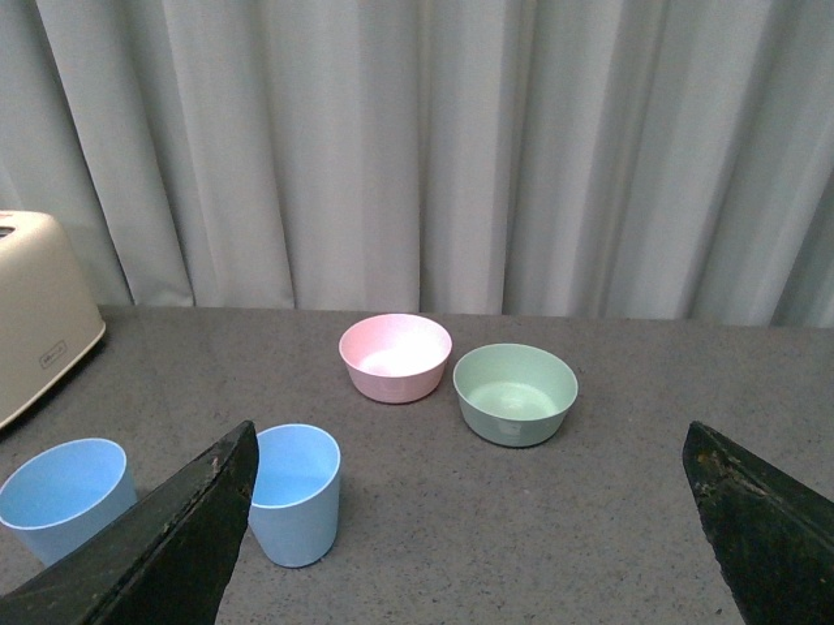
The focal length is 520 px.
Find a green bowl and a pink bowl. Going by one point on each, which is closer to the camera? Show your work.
Green bowl: pixel (516, 389), depth ≈ 55.0 cm
Pink bowl: pixel (395, 354), depth ≈ 61.0 cm
Compare the depths: 55.0 < 61.0
Closer: green bowl
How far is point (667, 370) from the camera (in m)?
0.594
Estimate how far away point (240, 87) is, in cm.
55.5
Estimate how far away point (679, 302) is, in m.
0.697
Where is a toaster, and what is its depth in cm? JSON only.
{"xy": [50, 318], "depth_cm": 54.6}
